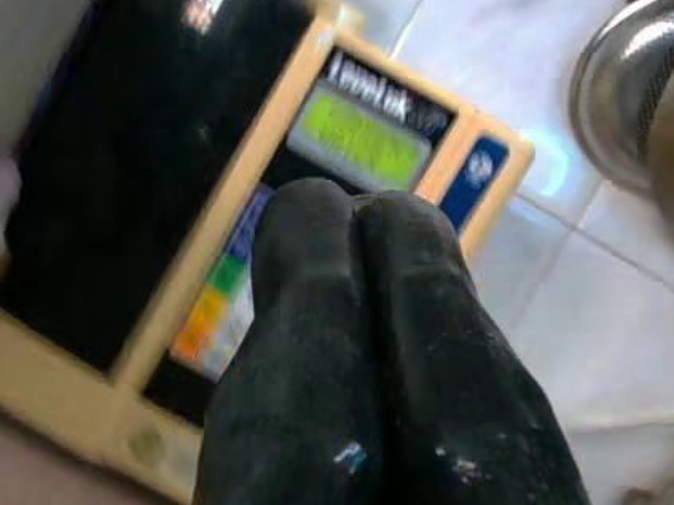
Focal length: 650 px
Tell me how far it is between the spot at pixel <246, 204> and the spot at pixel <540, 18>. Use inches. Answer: Just about 12.5 inches.
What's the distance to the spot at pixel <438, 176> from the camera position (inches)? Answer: About 12.9 inches.
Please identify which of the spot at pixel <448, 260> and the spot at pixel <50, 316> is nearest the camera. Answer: The spot at pixel <448, 260>, by the look of it.
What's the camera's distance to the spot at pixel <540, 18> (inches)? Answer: 19.7 inches from the camera.
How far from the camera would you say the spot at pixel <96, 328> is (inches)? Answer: It's roughly 13.1 inches from the lens.
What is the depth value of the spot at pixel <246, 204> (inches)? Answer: The depth is 12.7 inches.
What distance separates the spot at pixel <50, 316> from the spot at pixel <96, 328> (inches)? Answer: Somewhere around 1.0 inches.
